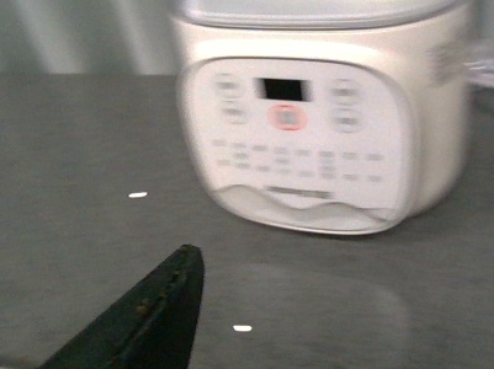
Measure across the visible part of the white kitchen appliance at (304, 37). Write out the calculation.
True size: about 17.6 cm
Edge pixels: (181, 48), (468, 24)
Size in pixels = sqrt((468 - 181)^2 + (48 - 24)^2) = 288 px
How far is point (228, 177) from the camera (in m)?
0.345
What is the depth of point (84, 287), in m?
0.363
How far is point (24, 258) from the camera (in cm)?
39.7
